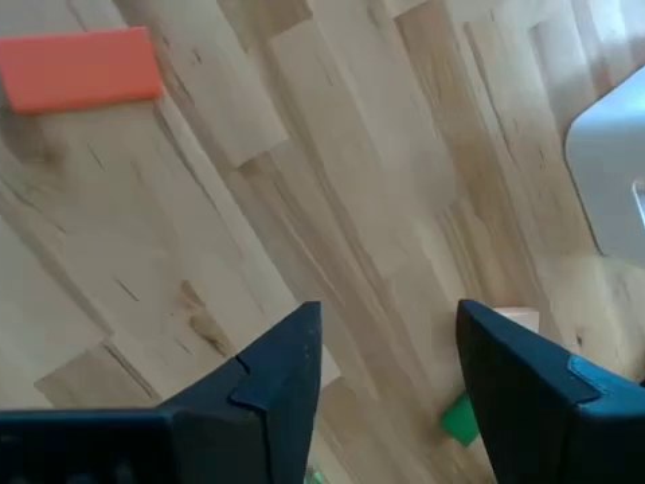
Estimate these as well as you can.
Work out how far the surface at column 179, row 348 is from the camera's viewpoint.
246 millimetres
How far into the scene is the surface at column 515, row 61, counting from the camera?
285 millimetres
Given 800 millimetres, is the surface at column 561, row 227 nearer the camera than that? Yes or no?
yes
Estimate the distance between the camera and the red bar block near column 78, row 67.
198 millimetres
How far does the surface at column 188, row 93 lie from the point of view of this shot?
227 millimetres
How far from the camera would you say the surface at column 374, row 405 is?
293 millimetres
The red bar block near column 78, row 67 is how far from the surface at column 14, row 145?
48 millimetres
